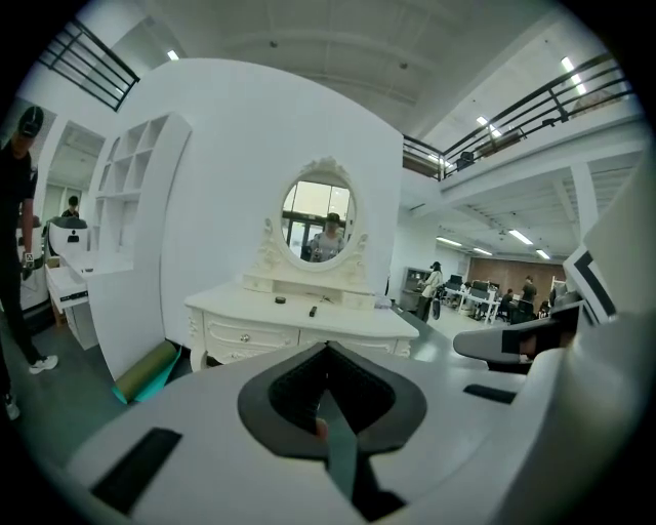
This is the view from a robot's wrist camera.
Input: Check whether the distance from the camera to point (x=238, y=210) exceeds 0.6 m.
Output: Yes.
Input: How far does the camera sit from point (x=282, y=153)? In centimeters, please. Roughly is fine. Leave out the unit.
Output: 87
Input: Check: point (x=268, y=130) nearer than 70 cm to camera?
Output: No.
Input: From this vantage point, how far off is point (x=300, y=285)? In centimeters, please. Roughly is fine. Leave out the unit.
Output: 89
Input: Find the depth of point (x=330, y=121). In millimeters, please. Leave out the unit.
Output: 869
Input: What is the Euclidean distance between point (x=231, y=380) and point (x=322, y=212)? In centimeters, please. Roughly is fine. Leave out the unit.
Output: 98
